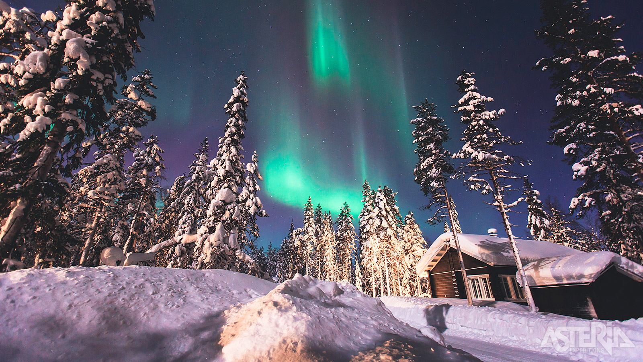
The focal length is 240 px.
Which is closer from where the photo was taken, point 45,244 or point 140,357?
point 140,357

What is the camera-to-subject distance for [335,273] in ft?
139

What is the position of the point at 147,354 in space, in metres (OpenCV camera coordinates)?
(-1.90, 1.89, 2.59)

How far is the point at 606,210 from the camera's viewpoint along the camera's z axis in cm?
1491

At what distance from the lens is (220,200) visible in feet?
44.2

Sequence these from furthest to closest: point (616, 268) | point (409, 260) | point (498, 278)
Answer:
point (409, 260)
point (498, 278)
point (616, 268)

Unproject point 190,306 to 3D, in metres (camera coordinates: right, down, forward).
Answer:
(-1.93, 1.84, 3.50)

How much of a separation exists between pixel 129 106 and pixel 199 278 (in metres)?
17.4

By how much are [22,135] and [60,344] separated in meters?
6.88

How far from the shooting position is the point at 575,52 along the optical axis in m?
14.1

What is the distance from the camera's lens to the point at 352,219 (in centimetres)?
4869

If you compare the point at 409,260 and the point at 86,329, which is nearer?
the point at 86,329

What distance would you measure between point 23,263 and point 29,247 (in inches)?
169

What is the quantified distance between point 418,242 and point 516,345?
30.1 m

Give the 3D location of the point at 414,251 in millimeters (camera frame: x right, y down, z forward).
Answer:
(13950, 10470, 35469)

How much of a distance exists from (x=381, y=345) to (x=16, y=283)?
14.5 feet

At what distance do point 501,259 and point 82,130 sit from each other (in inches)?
968

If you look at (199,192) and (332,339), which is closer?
(332,339)

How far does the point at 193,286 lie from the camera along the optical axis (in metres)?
4.08

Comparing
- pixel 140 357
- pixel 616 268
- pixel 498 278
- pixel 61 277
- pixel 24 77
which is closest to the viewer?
pixel 140 357

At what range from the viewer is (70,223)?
15625 mm

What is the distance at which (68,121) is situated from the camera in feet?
22.2

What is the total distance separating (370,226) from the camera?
95.5ft
